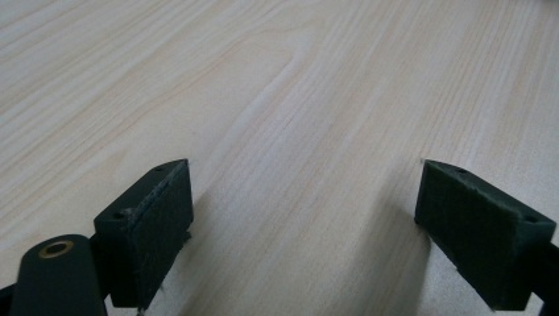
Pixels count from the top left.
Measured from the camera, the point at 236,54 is 14.1cm away.
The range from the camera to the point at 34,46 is 14.5cm.
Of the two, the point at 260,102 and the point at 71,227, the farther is the point at 260,102.
